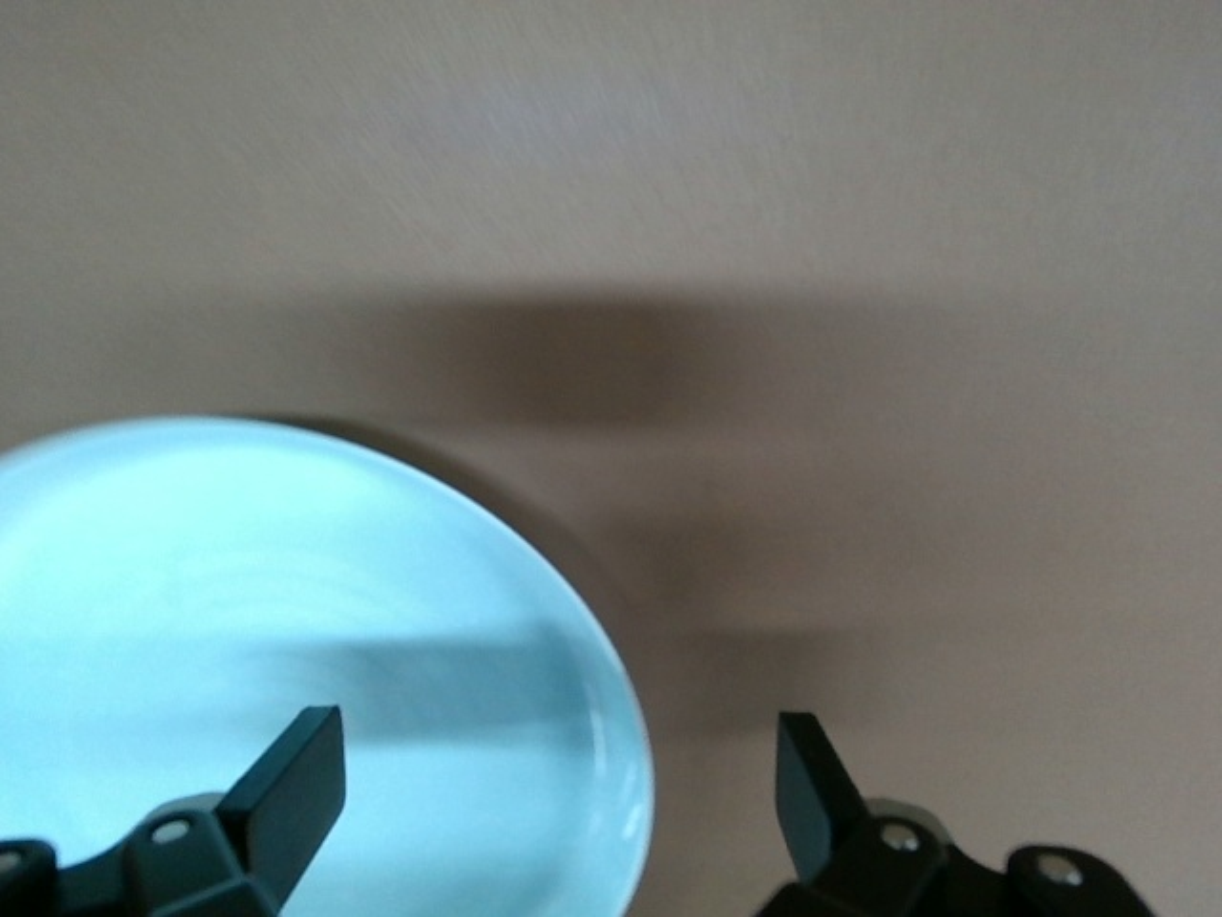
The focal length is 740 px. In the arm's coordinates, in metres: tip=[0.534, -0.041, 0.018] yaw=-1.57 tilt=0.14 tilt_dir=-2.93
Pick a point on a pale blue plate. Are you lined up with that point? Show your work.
Pale blue plate: at (287, 631)
Going straight down, the gripper lands at: (568, 685)
Offset right in the picture ≈ -0.068 m
Offset up in the picture ≈ 0.016 m
Picture right, in the arm's axes = (cos(yaw), sin(yaw)) = (cos(-1.57), sin(-1.57)) = (0.001, -1.000)
Picture up, in the arm's axes = (-sin(yaw), cos(yaw)) = (1.000, 0.001)
Move = offset right × picture right + offset up × picture up = -0.068 × (0.001, -1.000) + 0.016 × (1.000, 0.001) = (0.016, 0.068) m
Goal = tip + move = (0.534, -0.041) + (0.016, 0.068) = (0.550, 0.027) m
Distance to move = √(0.016² + 0.068²) = 0.070 m
Lined up (within 0.02 m)? 0.070 ≥ 0.02, so no
